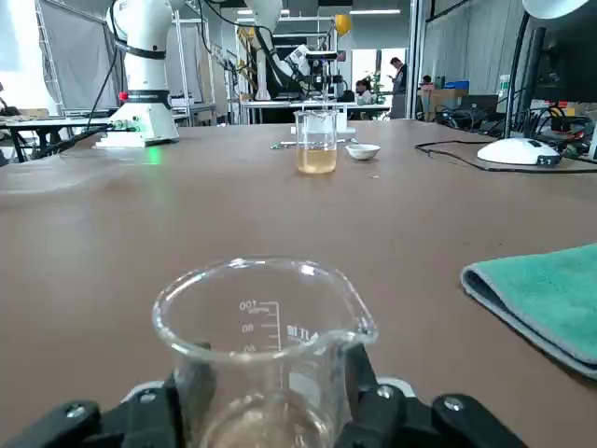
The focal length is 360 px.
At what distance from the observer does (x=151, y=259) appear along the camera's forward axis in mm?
305

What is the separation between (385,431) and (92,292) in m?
0.24

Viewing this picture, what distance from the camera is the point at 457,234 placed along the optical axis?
1.125 feet

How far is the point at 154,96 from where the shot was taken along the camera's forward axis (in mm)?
1023

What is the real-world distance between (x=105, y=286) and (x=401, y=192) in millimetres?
373

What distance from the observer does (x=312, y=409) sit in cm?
12.4

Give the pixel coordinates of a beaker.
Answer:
(266,328)

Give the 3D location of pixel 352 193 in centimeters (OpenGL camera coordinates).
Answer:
(7.1, 4.3, -49.2)

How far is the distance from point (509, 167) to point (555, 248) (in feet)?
1.22

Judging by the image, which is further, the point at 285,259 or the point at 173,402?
the point at 285,259

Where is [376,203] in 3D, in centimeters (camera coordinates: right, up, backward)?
(9.5, 2.7, -44.6)

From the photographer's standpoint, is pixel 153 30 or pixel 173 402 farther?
pixel 153 30

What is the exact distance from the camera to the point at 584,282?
0.722 ft

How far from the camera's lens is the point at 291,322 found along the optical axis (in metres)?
0.15

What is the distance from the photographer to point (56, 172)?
2.230 ft

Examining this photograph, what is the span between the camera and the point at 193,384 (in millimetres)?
115

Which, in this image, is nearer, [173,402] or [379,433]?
[379,433]

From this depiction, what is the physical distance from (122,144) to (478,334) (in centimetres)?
104.6
